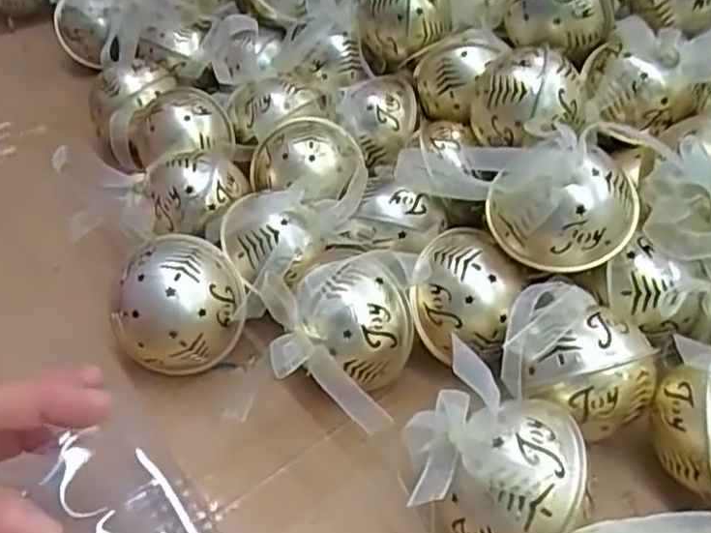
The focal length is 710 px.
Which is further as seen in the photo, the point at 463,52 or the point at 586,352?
the point at 463,52

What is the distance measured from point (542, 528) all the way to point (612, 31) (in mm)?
255

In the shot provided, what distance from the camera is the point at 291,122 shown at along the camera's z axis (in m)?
0.39

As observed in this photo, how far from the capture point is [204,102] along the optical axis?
0.40 meters

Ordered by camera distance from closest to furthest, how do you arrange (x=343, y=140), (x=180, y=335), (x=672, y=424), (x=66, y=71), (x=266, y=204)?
1. (x=672, y=424)
2. (x=180, y=335)
3. (x=266, y=204)
4. (x=343, y=140)
5. (x=66, y=71)

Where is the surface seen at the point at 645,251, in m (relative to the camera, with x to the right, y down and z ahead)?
(0.124, -0.006, 0.309)

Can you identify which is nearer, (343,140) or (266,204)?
(266,204)

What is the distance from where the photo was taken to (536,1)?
0.37 metres

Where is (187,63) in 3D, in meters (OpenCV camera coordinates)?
(-0.110, -0.132, 0.458)

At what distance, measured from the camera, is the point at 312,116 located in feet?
1.30

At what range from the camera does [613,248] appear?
0.952 ft

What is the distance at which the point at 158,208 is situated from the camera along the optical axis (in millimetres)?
345

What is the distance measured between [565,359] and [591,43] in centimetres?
19.0

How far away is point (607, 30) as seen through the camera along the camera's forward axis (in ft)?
1.22

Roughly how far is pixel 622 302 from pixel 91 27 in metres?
0.40

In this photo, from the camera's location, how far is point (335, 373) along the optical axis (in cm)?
29.1

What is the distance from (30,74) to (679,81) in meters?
0.46

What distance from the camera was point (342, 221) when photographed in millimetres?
329

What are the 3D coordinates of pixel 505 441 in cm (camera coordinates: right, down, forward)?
(4.9, 5.8, 23.9)

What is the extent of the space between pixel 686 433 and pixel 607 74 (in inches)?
7.07

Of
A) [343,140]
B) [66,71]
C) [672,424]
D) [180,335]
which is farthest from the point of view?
[66,71]

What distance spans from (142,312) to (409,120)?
0.19 metres

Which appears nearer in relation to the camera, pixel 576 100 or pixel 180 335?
pixel 180 335
